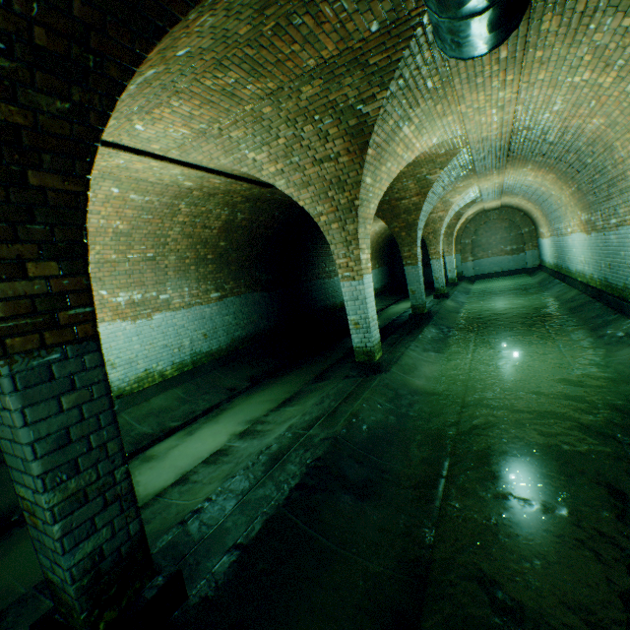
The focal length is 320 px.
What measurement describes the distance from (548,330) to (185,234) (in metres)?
9.45

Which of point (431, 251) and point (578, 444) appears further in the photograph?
point (431, 251)

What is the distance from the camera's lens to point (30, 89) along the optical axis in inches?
60.7

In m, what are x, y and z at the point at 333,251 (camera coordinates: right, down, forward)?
(0.34, -1.20, 5.94)

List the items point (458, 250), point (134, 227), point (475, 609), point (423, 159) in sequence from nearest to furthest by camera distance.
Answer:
point (475, 609) → point (134, 227) → point (423, 159) → point (458, 250)

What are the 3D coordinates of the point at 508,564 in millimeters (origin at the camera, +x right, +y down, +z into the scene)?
(1522, 1963, 2479)

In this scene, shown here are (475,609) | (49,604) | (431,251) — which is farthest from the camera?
(431,251)

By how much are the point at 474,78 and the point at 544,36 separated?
2.56 ft

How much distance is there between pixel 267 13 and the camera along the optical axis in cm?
275

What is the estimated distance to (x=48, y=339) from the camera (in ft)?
5.60

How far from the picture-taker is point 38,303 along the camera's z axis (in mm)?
1676

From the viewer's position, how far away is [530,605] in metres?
2.17

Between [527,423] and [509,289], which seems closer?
[527,423]

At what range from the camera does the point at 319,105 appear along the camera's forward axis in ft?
13.8

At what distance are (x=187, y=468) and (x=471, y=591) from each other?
3.96 metres

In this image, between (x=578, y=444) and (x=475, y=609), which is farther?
(x=578, y=444)

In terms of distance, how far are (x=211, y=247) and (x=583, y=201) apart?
10.6 metres

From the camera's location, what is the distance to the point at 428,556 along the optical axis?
2.53 m

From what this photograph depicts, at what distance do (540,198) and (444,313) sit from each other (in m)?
7.18

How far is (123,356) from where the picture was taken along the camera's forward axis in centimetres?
686

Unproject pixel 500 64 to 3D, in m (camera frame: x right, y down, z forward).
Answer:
(2.40, -3.24, 4.07)

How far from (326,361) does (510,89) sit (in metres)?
7.09

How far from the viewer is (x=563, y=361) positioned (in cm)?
616
